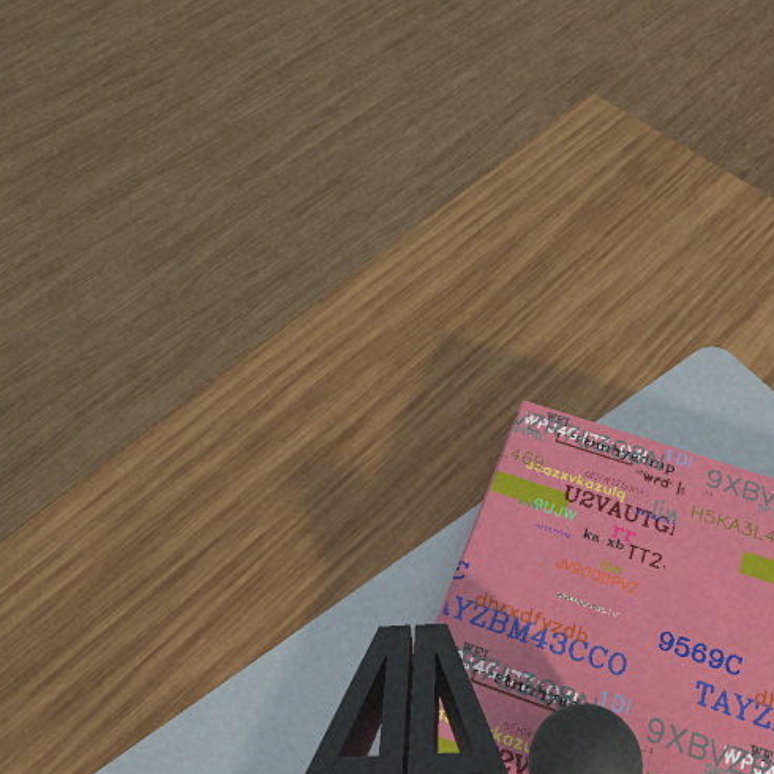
How close are the fingertips to the point at (345, 572), distance-wise? I need it in cm.
17.1 cm.

The ball located at (585, 763) relative to the end effector axis, up/down, as seen from the wrist camera? I need it in cm.
Down by 9.3 cm.

Relative to my fingertips, how far to the side is the book located at (714, 632)? I need it in cm.
Right by 8.2 cm.

Would you say the ball located at (585, 763) is left or right of the gripper?
Right.

Looking down the gripper's axis, how far ahead of the tips is the book located at (714, 632)? I need it in cm.
10.3 cm.

